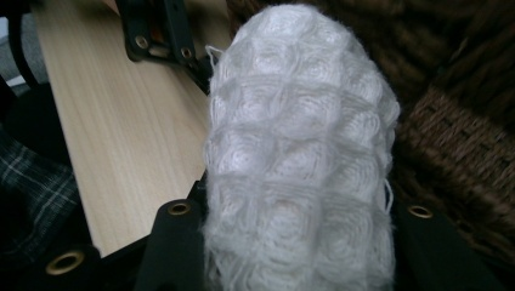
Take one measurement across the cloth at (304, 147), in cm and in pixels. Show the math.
Actual span ~ 5.2 cm
Edge pixels: (206, 146), (390, 149)
Span in the image = sqrt((390 - 206)**2 + (149 - 146)**2) = 184 px
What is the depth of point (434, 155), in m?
0.081
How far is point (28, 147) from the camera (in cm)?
22.1
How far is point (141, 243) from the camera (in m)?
0.073
